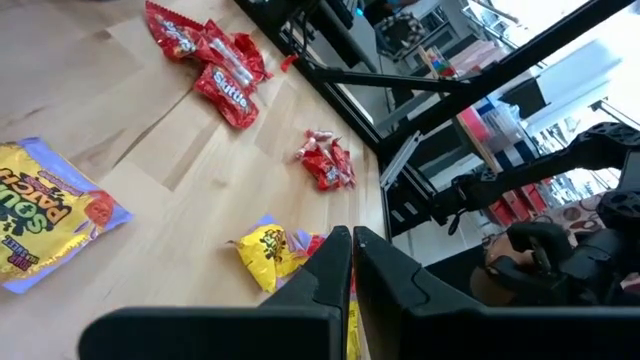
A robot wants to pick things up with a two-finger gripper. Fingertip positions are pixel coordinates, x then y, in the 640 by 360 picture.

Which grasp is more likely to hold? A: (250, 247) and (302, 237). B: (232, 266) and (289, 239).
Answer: B

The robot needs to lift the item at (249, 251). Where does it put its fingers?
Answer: [[259, 217], [297, 281]]

